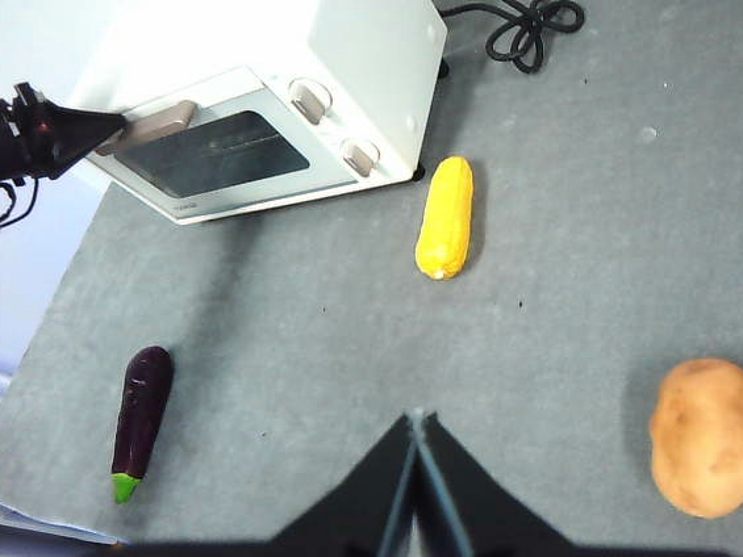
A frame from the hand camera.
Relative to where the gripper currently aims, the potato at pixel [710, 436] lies 158 mm to the right and 108 mm down.
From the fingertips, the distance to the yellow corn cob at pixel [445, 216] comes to 409 mm.
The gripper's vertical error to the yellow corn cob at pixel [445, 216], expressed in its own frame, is 37 mm down.
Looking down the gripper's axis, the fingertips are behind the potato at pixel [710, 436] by 163 mm.
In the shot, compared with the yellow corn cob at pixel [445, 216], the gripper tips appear lower.
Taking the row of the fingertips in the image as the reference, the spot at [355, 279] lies above it.
